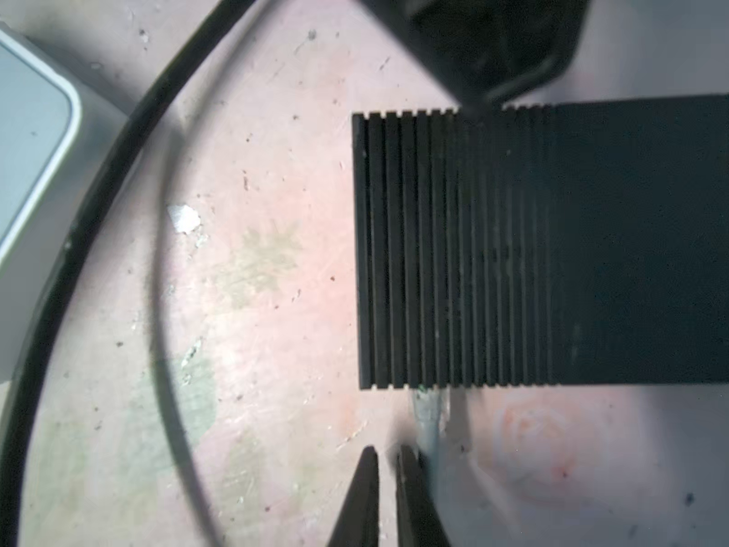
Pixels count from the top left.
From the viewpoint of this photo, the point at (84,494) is 11.8 centimeters away.
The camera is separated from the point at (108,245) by 11.8 centimeters.
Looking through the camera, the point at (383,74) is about 10.6 centimeters away.
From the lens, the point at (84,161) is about 10.0 centimeters away.
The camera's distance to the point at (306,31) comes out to 11.0 centimeters.
